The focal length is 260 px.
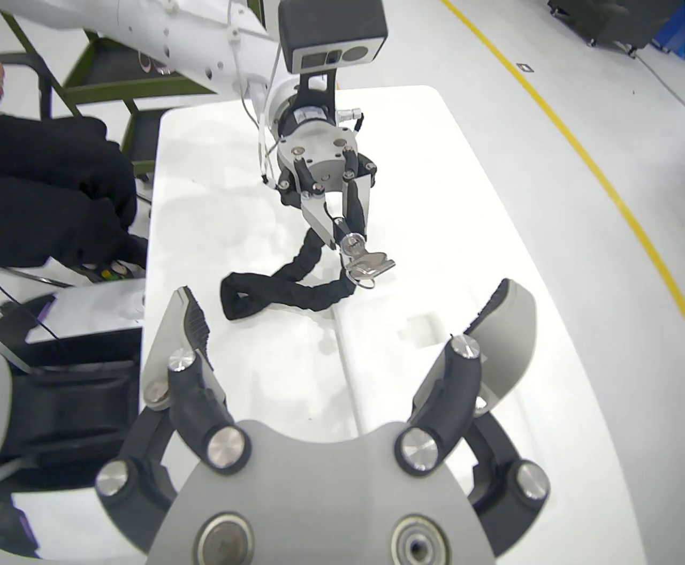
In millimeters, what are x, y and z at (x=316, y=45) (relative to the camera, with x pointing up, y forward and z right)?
(146, 156, -9)

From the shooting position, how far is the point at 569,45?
6.560 feet

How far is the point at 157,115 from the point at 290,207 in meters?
1.198

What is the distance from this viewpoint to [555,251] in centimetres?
112.5

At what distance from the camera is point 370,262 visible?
0.691ft

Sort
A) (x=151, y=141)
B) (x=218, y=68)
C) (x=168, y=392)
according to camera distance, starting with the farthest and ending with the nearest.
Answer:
(x=151, y=141), (x=218, y=68), (x=168, y=392)

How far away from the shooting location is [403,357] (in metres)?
0.310

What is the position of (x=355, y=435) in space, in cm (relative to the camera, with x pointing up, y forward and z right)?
(-20.0, 30.8, 3.0)

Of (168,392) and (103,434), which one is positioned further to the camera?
(103,434)

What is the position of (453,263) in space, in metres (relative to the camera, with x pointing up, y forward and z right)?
(0.015, 0.397, 0.193)

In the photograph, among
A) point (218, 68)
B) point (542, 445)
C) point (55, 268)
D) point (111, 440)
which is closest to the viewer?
point (218, 68)

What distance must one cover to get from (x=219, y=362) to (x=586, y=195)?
189.7 centimetres

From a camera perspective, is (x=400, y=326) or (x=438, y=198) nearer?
(x=400, y=326)

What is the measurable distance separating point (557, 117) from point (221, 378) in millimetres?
2352

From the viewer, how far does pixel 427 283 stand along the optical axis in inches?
13.56

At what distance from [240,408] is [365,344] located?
17.5 centimetres

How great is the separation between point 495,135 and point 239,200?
1.642m

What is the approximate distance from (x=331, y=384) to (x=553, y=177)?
67.17 inches

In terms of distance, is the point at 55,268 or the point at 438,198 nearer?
the point at 438,198

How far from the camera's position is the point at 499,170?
1.306 metres

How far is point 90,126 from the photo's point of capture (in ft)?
1.990

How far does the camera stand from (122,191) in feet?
1.997

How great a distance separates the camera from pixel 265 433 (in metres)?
0.062
